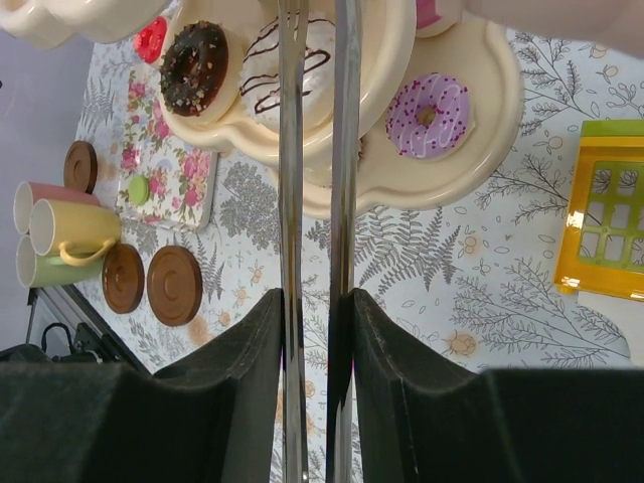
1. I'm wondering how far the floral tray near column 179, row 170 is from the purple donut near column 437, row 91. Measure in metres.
0.370
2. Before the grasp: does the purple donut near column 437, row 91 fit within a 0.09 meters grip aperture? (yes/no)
yes
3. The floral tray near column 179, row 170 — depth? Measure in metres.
0.538
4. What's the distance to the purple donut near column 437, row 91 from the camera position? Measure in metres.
0.299
